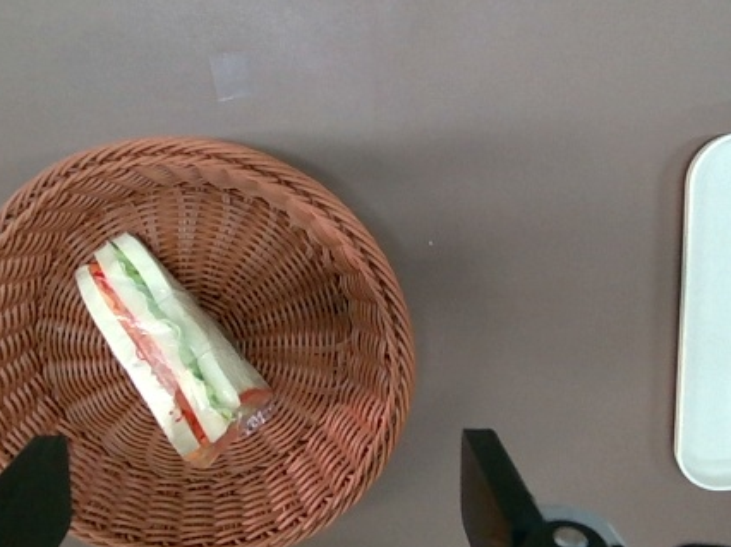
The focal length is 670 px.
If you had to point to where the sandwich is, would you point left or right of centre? Left.
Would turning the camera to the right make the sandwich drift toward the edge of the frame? Yes.
